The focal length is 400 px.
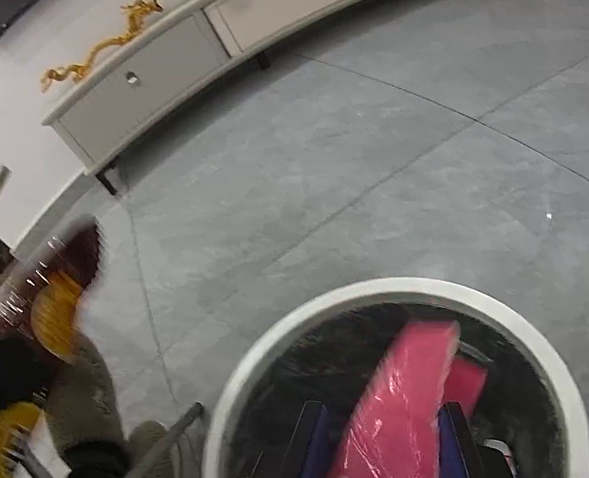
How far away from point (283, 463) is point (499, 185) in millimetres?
654

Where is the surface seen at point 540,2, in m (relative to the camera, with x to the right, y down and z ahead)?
(0.827, -0.949, 1.119)

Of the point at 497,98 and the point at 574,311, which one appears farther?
the point at 497,98

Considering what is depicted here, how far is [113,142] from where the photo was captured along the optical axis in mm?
1301

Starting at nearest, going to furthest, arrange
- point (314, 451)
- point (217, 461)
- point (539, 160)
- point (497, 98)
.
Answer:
point (314, 451), point (217, 461), point (539, 160), point (497, 98)

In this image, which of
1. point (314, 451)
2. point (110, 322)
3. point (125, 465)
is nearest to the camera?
point (314, 451)

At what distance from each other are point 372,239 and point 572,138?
442mm

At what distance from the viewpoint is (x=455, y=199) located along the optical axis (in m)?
0.64

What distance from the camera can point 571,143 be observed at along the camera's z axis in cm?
61.3

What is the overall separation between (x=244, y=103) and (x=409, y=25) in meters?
0.64

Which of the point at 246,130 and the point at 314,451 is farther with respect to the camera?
the point at 246,130

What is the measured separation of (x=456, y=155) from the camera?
2.341 ft

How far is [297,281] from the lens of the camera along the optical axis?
67.8 centimetres

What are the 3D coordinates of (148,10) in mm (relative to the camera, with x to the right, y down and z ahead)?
(-578, -857, 1261)

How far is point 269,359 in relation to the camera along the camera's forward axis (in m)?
0.28

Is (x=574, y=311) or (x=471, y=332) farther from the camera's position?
(x=574, y=311)

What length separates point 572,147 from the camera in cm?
60.6

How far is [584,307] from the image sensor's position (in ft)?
1.38

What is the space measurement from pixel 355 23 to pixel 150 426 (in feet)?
5.15

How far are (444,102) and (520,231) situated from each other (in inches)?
17.12

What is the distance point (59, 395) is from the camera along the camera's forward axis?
1.604ft

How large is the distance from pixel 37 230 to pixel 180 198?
1005mm

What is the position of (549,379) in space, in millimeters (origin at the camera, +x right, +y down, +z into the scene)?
(138, 74, 178)
